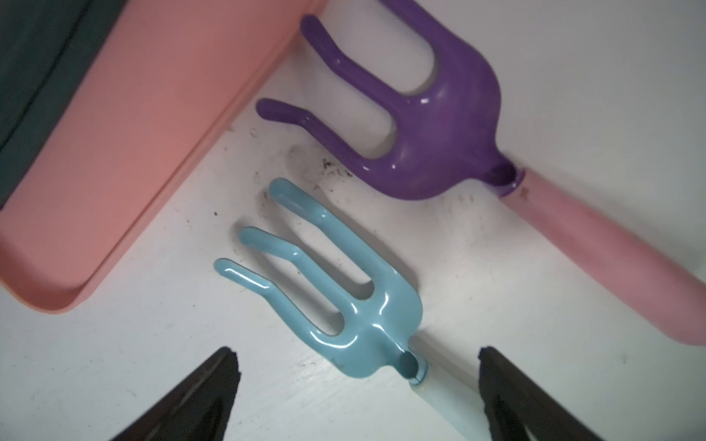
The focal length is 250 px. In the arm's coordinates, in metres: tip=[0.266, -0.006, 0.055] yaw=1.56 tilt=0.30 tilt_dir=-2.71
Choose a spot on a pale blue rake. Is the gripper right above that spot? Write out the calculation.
Pale blue rake: at (366, 316)
Spot straight below the gripper: (365, 300)
Gap right in the image ~ 0.001 m
Gap up in the image ~ -0.009 m
Image right, in the arm's axes = (cos(yaw), sin(yaw)) = (cos(1.56), sin(1.56)) = (0.011, 1.000)
Image up, in the arm's axes = (-sin(yaw), cos(yaw)) = (-1.000, 0.011)
Move = gap right * image right + gap up * image up = 0.001 * (0.011, 1.000) + (-0.009) * (-1.000, 0.011) = (0.009, 0.001) m
New position = tip + move = (0.266, -0.006) + (0.009, 0.001) = (0.275, -0.005) m
Distance to move = sqrt(0.009**2 + 0.001**2) = 0.009 m
Lined up (within 0.02 m)? 0.009 < 0.02, so yes
